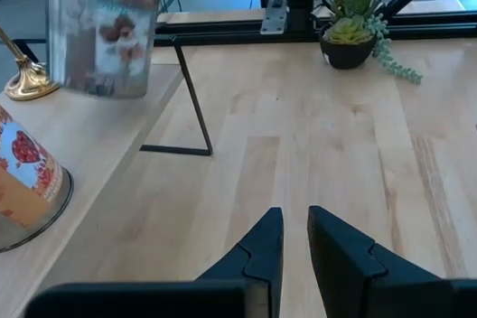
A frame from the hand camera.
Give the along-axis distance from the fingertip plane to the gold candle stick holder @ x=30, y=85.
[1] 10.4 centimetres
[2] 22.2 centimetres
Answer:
2
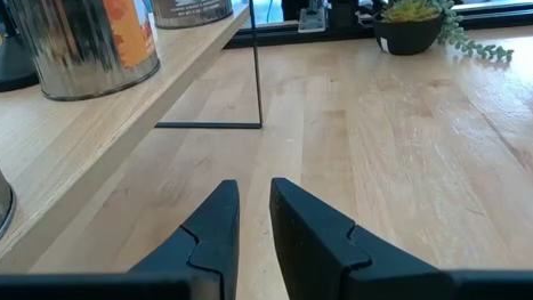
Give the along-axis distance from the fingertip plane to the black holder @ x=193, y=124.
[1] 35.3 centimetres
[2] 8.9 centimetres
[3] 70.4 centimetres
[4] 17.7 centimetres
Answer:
1
